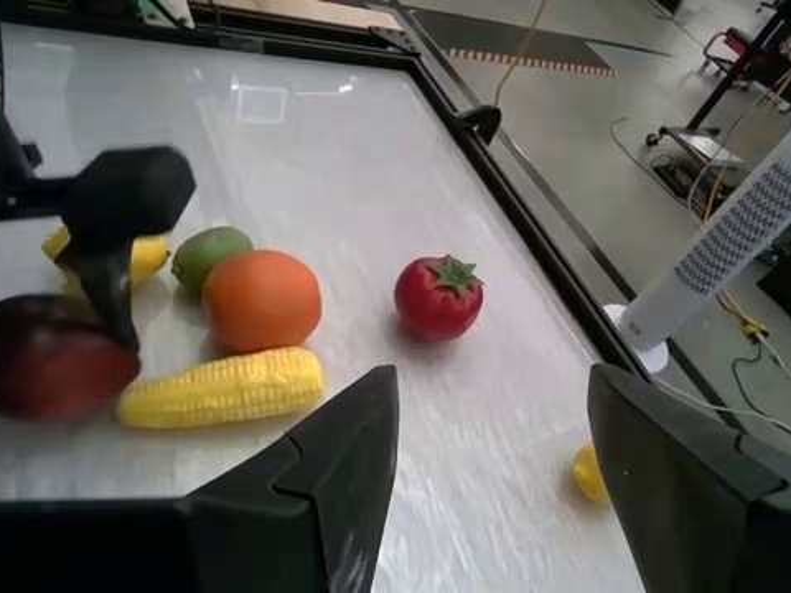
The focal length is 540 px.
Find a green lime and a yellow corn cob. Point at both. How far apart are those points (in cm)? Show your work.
Green lime: pixel (210, 257), depth ≈ 37.3 cm
Yellow corn cob: pixel (223, 389), depth ≈ 31.7 cm
Difference across the image ≈ 8.9 cm
Depth difference = 37.3 - 31.7 = 5.6 cm
Total distance = √(difference across the image² + depth difference²) = √(8.9² + 5.6²) = 10.5 cm
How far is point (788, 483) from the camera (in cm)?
6.0
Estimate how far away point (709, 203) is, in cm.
287.6
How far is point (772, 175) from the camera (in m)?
1.40
